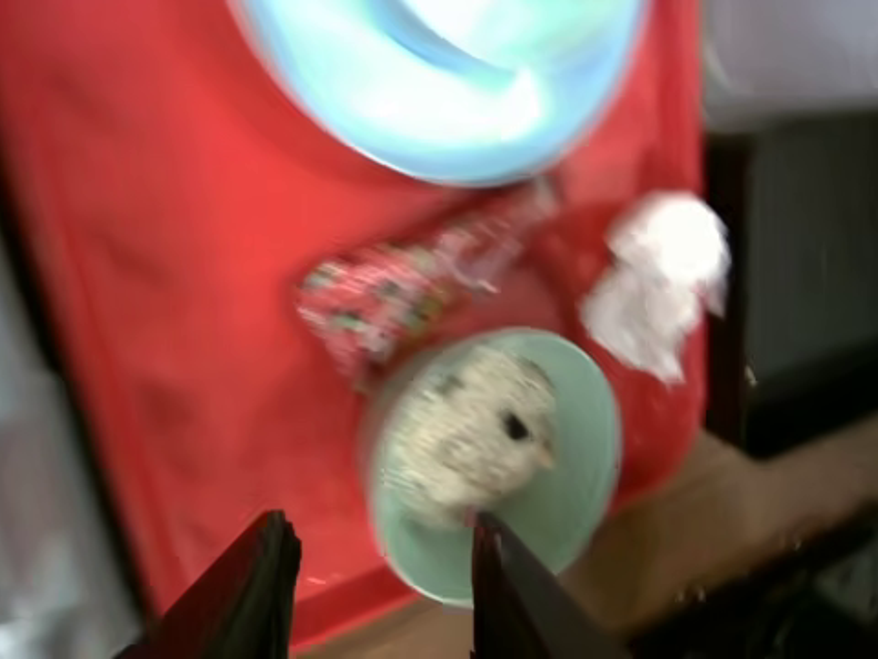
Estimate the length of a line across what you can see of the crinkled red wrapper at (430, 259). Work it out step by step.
Real size ≈ 12.3 cm
Edge pixels: (323, 339), (539, 180)
Apparent size = sqrt((539 - 323)^2 + (339 - 180)^2) = 268 px
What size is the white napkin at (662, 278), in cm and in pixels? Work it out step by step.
Real size ≈ 8.5 cm
Edge pixels: (623, 363), (700, 199)
Apparent size = sqrt((700 - 623)^2 + (363 - 199)^2) = 181 px
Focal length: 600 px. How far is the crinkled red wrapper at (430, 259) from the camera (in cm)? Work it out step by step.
Depth = focal length * real size / apparent size = 600 * 12.3 / 268 = 27.5 cm
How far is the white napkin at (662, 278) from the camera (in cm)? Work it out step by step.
Depth = focal length * real size / apparent size = 600 * 8.5 / 181 = 28.2 cm
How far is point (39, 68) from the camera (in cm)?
19.4
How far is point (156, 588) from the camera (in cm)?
23.4
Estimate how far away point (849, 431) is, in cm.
41.7
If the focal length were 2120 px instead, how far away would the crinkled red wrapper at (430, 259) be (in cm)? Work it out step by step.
Depth = focal length * real size / apparent size = 2120 * 12.3 / 268 = 97.3 cm
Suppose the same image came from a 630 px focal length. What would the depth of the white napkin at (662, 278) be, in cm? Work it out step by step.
Depth = focal length * real size / apparent size = 630 * 8.5 / 181 = 29.6 cm
